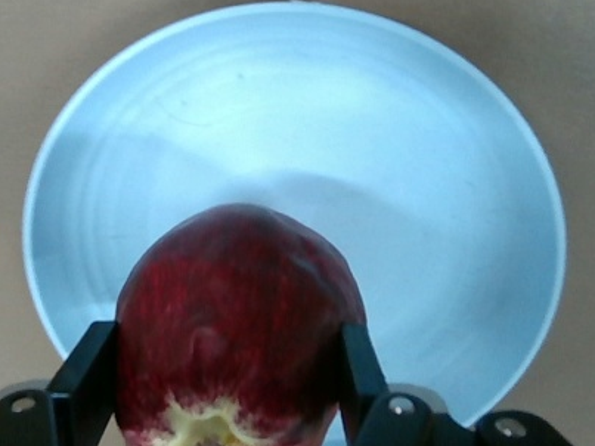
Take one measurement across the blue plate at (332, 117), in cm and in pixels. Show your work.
Physical span ≈ 18.7 cm
Edge pixels: (41, 153), (564, 243)
Span in pixels = √((564 − 41)² + (243 − 153)²) = 531 px
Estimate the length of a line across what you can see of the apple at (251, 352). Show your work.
Physical span ≈ 5.5 cm
Edge pixels: (118, 351), (335, 354)
Span in pixels = √((335 − 118)² + (354 − 351)²) = 217 px
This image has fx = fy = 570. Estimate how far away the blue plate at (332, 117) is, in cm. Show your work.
Depth = focal length × physical span / span in pixels = 570 × 18.7 / 531 = 20.1 cm
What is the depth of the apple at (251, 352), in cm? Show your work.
Depth = focal length × physical span / span in pixels = 570 × 5.5 / 217 = 14.4 cm
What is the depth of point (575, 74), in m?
0.207
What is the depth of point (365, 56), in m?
0.197
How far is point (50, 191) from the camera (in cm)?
21.3
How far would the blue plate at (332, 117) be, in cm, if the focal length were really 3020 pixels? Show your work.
Depth = focal length × physical span / span in pixels = 3020 × 18.7 / 531 = 106.4 cm
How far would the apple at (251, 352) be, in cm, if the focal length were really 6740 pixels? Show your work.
Depth = focal length × physical span / span in pixels = 6740 × 5.5 / 217 = 170.8 cm
